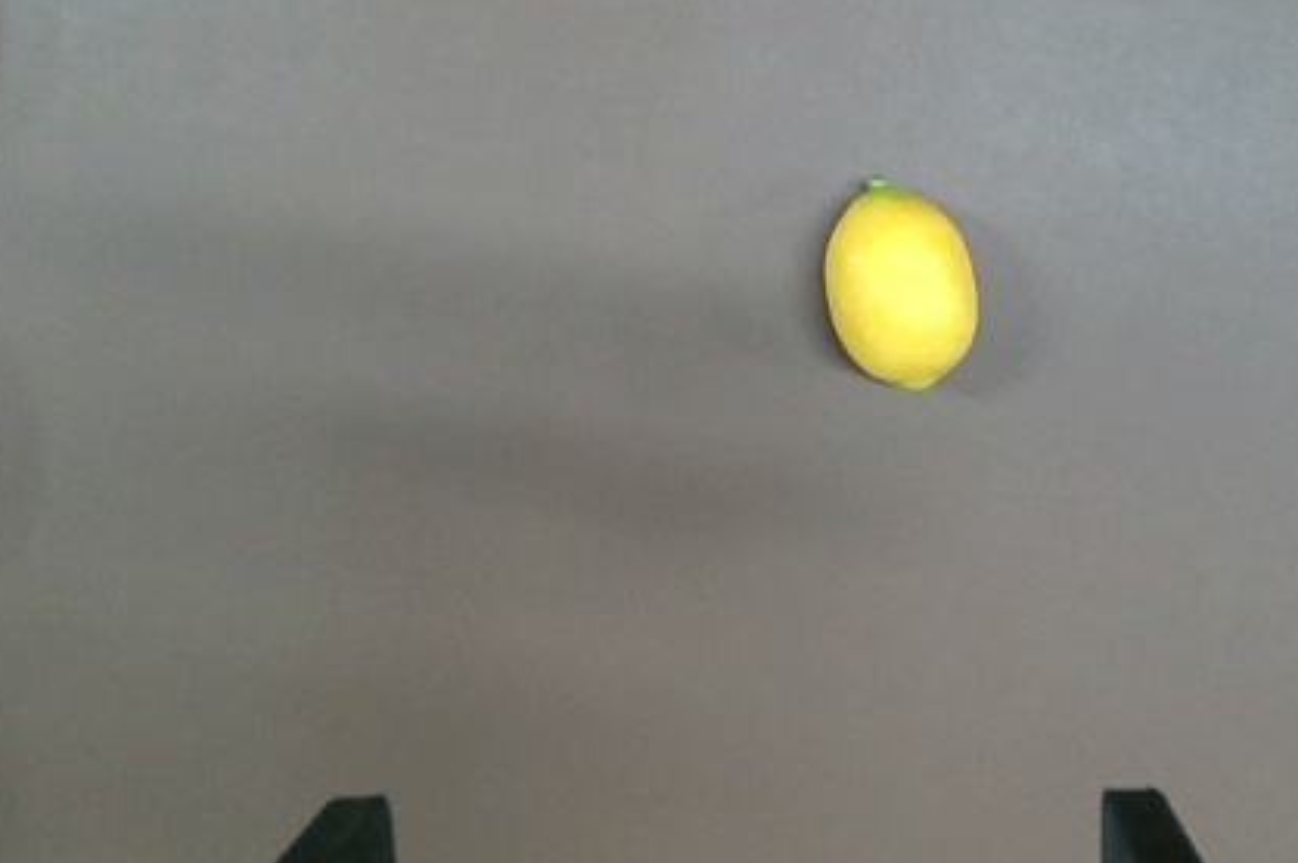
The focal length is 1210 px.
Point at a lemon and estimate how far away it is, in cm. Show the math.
Location: (895, 259)
Opposite edges: (836, 224), (963, 352)
Size in the image = sqrt((963 - 836)**2 + (352 - 224)**2) = 180 px
Real size ~ 7.6 cm
Depth = focal length * real size / size in the image = 1210 * 7.6 / 180 = 51.1 cm
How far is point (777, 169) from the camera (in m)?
0.554
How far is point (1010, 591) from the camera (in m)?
0.577
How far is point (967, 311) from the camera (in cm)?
50.3
